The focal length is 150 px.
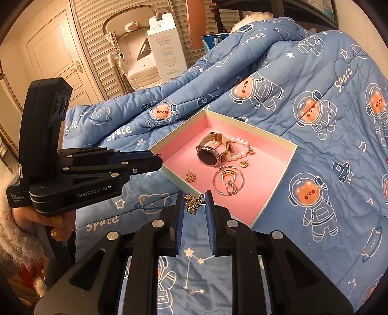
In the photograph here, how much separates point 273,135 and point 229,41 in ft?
1.024

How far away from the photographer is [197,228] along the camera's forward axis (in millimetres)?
189

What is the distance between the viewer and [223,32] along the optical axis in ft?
2.173

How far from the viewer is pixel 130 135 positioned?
33.2 cm

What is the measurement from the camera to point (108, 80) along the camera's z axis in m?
1.107

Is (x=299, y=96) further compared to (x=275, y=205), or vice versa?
(x=299, y=96)

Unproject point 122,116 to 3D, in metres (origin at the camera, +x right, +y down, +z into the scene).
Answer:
(-0.176, -0.098, 0.329)

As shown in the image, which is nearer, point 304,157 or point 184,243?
point 184,243

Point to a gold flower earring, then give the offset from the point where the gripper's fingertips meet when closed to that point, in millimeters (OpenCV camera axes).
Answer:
[191, 203], offset (-3, 3, -11)

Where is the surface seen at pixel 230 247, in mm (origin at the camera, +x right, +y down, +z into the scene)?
(19, 48, 66)

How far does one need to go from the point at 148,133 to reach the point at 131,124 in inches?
1.86

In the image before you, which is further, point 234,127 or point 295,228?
point 234,127

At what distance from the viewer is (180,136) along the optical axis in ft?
0.941

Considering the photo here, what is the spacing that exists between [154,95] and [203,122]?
14.8 centimetres

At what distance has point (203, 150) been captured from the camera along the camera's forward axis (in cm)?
23.9

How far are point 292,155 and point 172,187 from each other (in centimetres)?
19.3

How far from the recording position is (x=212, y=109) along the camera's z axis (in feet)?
1.070

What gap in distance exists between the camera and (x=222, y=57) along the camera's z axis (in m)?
0.345
